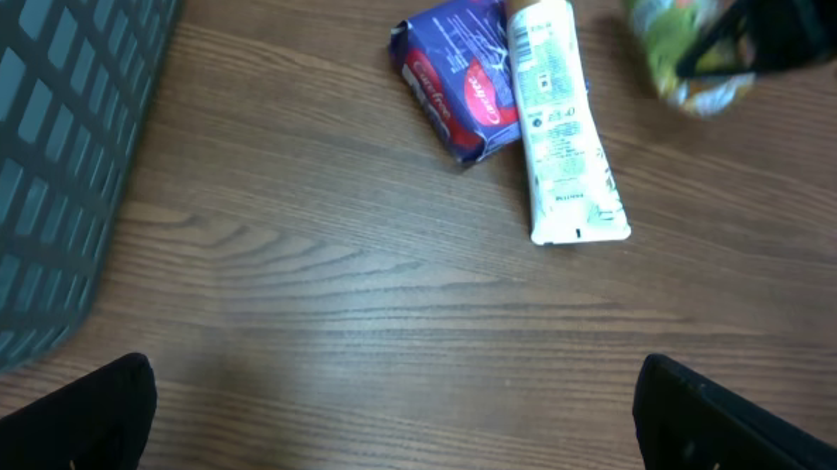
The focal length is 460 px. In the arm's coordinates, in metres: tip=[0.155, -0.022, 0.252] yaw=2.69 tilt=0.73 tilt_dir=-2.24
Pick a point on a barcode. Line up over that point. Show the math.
Barcode: pixel (521, 33)
Where the gripper would land: (317, 346)
Error right in the picture ≈ 0.137 m
Error up in the picture ≈ 0.231 m
Picture right, in the arm's axes = (cos(yaw), sin(yaw)) = (cos(2.69), sin(2.69)) = (-0.900, 0.436)
Picture up, in the arm's axes = (-sin(yaw), cos(yaw)) = (-0.436, -0.900)
Move = error right × picture right + error up × picture up = 0.137 × (-0.900, 0.436) + 0.231 × (-0.436, -0.900) = (-0.224, -0.148) m
New position = tip + move = (0.155, -0.022) + (-0.224, -0.148) = (-0.069, -0.170) m
Length of the move = √((-0.224)² + (-0.148)²) = 0.268 m
Lined up before moving (within 0.02 m)? 0.268 ≥ 0.02, so no
